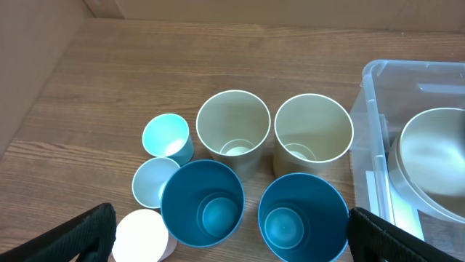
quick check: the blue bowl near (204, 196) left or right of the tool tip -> Left.
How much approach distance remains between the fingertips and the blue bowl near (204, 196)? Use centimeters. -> About 21.2 centimeters.
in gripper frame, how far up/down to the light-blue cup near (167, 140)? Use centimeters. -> Down by 13.0 centimeters.
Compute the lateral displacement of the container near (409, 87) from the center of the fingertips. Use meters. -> Right by 0.282 meters.
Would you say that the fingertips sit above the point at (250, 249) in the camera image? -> Yes.
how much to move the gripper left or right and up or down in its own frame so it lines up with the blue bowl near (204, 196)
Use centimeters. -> Left by 4.5 centimeters, then down by 17.6 centimeters.
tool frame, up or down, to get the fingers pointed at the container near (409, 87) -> Down.
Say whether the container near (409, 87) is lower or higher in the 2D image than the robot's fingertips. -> Higher.
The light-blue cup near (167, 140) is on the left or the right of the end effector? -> Left.
